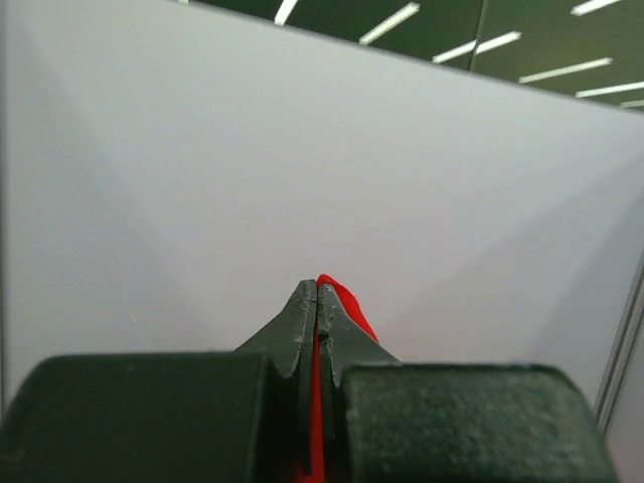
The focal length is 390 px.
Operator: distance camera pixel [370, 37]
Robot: Around 64.3 cm.
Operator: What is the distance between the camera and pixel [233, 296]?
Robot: Around 64.3 cm.
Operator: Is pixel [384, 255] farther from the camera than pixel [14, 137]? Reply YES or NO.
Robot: YES.
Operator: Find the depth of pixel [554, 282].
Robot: Around 80.1 cm.
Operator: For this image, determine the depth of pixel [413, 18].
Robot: Around 66.4 cm.
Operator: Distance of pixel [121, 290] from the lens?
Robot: Around 59.7 cm.
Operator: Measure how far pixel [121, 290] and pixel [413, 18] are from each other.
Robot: Around 65.3 cm.
